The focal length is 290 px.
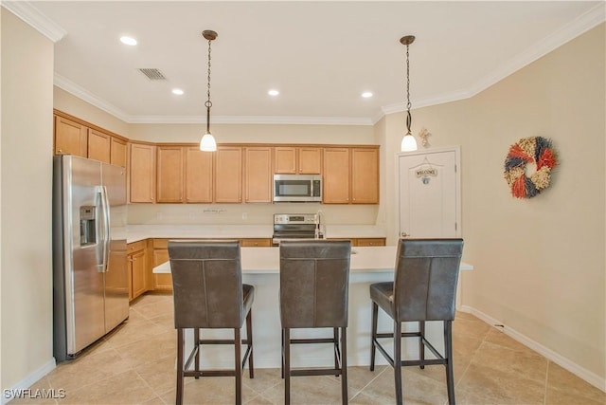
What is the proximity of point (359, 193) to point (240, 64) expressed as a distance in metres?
2.67

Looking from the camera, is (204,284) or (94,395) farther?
(94,395)

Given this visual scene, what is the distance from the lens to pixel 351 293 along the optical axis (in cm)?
242

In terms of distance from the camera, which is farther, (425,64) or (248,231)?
(248,231)

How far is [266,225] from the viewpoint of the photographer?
4941 millimetres

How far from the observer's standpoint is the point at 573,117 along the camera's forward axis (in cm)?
237

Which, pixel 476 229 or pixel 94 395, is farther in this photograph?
pixel 476 229

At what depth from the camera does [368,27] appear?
7.71ft

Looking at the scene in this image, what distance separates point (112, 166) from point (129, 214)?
6.56ft

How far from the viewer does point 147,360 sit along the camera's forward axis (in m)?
2.56

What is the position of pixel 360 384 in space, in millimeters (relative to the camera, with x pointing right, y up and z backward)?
(433, -1375, -2209)

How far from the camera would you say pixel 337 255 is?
1795 mm

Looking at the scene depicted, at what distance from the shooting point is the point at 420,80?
132 inches

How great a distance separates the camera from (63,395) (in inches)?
82.4

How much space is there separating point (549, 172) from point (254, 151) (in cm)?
365

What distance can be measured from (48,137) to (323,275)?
8.11 feet

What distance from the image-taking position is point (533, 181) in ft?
8.75

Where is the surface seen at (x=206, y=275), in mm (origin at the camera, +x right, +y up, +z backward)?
(-580, -440, -1765)

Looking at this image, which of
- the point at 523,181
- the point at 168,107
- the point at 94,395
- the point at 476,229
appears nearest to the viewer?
the point at 94,395

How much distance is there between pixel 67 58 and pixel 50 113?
853 mm

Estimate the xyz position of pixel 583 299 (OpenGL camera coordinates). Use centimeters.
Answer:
(221, -76, -229)

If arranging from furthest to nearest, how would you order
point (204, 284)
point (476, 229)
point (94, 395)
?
point (476, 229), point (94, 395), point (204, 284)

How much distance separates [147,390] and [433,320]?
6.92 feet
